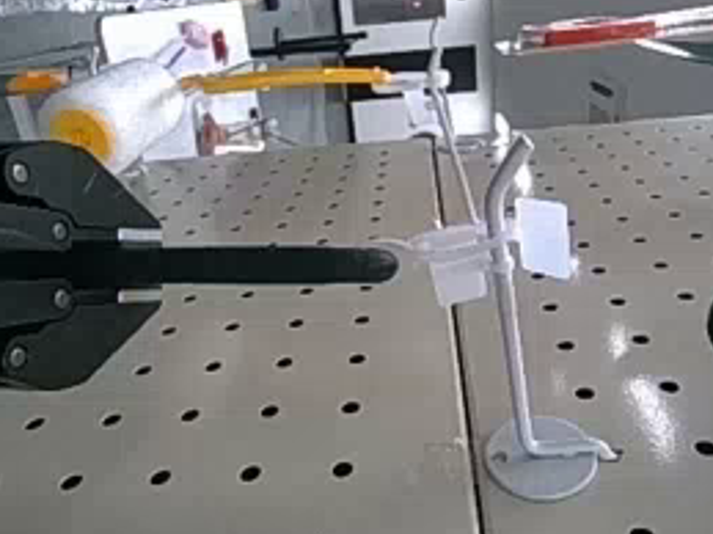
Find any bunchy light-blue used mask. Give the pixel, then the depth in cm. not found
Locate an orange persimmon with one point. no orange persimmon in this image
